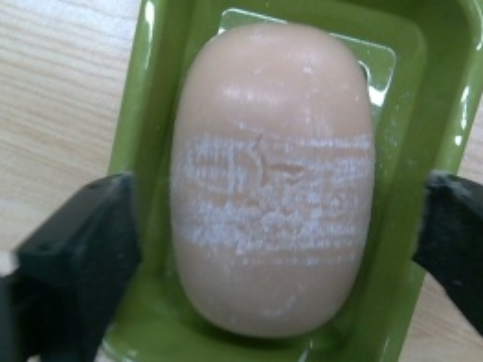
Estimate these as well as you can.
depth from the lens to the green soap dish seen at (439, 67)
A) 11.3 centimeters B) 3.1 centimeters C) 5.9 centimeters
A) 11.3 centimeters
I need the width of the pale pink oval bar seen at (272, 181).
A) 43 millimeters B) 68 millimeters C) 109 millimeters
A) 43 millimeters
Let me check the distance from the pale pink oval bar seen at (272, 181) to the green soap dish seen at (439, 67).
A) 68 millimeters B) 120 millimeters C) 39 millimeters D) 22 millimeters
A) 68 millimeters
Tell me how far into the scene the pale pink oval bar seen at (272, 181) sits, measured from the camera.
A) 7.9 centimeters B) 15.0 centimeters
A) 7.9 centimeters
